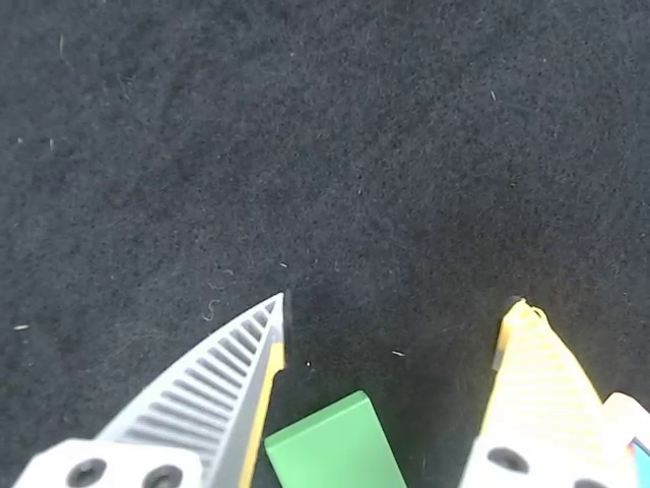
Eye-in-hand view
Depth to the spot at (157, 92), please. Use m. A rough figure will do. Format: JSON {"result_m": 0.14}
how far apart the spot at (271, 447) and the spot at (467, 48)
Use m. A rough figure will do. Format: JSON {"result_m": 0.15}
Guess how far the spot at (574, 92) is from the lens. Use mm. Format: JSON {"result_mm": 170}
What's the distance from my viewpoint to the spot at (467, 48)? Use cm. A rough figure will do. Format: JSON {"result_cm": 16}
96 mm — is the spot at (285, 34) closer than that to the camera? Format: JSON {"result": false}
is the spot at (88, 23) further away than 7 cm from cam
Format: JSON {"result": true}
